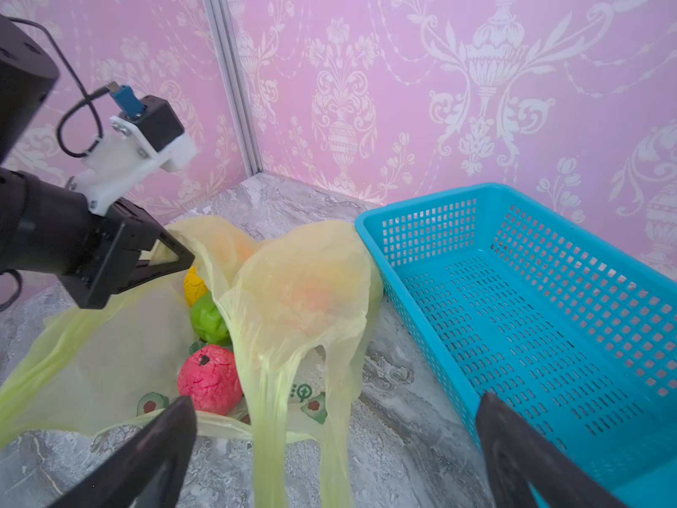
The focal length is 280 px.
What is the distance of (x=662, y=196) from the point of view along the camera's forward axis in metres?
0.384

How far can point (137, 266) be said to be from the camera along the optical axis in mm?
256

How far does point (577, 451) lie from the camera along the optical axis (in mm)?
279

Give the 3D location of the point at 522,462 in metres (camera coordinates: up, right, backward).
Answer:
(-0.049, 0.047, -0.074)

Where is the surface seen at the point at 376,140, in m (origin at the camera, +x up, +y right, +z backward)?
(0.222, 0.079, -0.590)

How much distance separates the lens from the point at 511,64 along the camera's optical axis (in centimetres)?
40.3

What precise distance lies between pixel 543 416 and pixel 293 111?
2.272 ft

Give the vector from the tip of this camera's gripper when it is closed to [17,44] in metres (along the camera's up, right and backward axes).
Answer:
(0.147, -0.158, -0.042)

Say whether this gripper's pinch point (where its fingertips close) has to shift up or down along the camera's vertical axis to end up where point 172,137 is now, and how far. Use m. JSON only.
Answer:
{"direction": "up", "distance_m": 0.134}

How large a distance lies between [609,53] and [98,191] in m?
0.553

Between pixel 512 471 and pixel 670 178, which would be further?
pixel 670 178

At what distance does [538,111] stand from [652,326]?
288mm

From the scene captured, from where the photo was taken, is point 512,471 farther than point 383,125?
No

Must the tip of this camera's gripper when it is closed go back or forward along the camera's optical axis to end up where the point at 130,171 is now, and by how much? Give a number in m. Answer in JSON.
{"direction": "forward", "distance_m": 0.115}

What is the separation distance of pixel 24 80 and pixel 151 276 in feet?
0.532

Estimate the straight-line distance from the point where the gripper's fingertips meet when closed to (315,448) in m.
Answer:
0.244

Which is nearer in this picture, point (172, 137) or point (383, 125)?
point (172, 137)

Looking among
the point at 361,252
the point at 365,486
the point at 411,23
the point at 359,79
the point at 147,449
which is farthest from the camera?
the point at 359,79

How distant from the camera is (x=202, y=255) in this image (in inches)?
11.65

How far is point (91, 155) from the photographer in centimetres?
20.0

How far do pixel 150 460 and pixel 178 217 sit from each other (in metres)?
0.671

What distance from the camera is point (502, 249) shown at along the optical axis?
0.461 m

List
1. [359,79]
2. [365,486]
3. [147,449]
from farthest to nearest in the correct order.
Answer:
[359,79] > [365,486] > [147,449]

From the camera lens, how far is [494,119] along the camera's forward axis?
1.473 ft

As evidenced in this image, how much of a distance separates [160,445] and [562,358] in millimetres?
421

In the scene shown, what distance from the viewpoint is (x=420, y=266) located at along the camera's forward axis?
0.477 m

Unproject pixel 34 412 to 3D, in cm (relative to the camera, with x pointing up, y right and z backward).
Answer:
(-12.0, -24.6, -22.9)
